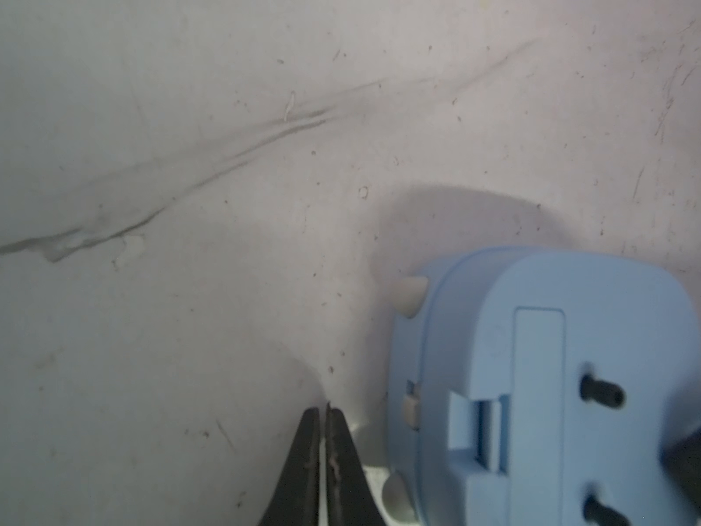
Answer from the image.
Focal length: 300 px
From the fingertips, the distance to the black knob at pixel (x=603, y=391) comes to 8 cm.
